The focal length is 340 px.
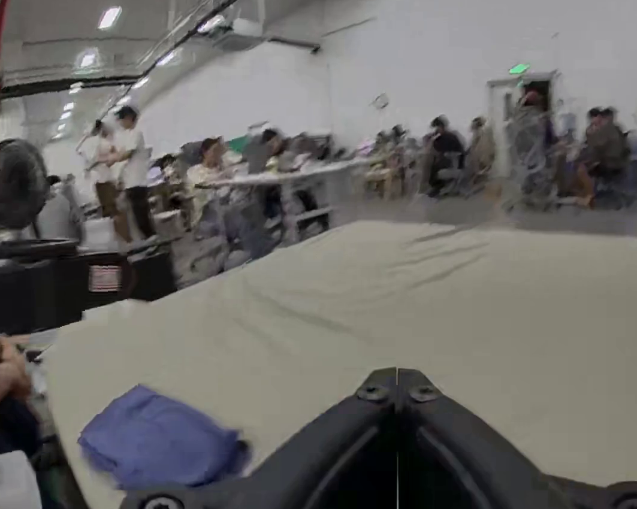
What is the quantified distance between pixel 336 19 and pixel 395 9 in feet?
6.040

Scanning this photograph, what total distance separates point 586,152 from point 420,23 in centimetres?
530.5

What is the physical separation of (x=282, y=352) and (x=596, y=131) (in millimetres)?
4218

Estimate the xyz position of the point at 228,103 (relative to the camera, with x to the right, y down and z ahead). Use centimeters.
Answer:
(-281.1, -427.5, 922.2)

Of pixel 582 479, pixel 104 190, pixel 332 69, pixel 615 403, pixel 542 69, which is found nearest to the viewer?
pixel 582 479

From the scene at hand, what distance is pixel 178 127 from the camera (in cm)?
958.8

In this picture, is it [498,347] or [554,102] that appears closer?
[498,347]

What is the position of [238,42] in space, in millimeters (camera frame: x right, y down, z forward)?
(-1812, -4130, 5898)

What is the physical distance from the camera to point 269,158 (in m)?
2.756

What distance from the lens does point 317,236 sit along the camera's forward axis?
58.89 inches

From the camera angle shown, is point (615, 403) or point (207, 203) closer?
point (615, 403)

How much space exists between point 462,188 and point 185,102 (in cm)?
850.7

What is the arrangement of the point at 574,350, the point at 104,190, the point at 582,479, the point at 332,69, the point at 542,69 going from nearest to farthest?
the point at 582,479 < the point at 574,350 < the point at 104,190 < the point at 542,69 < the point at 332,69

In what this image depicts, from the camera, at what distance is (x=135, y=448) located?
396 millimetres

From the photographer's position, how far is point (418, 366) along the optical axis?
55.8 cm

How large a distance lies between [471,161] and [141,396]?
4884 mm

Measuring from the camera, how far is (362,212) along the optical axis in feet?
15.098

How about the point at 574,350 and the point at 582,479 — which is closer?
the point at 582,479

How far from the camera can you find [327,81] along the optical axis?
27.880ft

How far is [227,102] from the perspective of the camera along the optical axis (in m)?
9.212

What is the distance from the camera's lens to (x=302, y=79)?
9016mm

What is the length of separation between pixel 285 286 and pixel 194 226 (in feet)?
6.737

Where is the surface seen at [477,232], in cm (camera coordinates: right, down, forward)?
(61.5, -8.0, 122.3)
